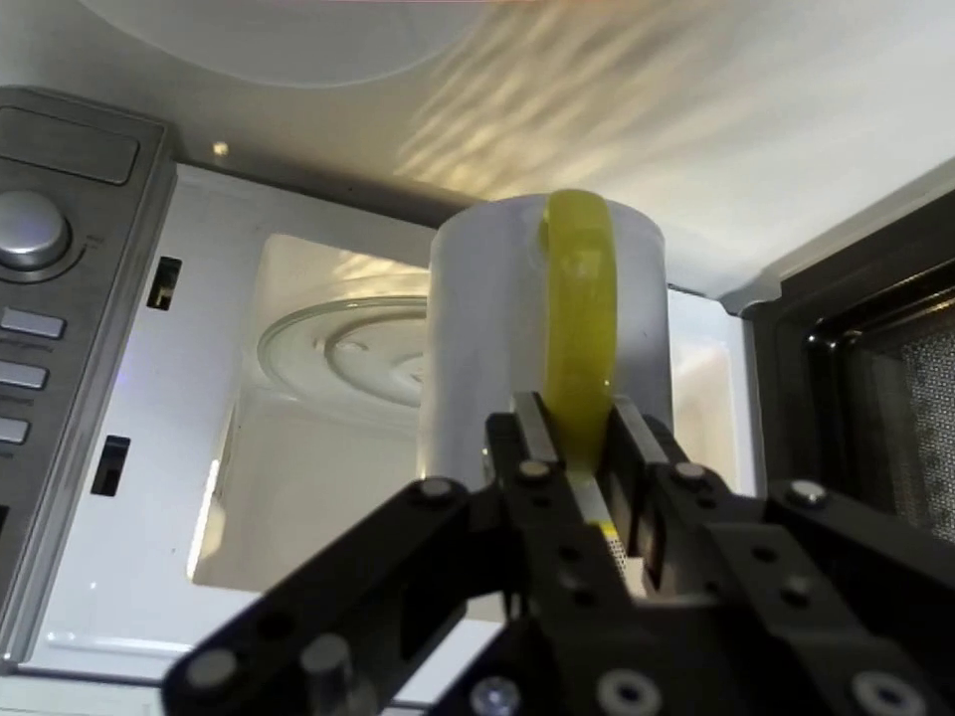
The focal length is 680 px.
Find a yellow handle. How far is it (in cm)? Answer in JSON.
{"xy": [578, 242], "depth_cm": 16.1}
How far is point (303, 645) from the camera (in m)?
0.085
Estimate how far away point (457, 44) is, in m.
0.285
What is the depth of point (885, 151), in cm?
31.8
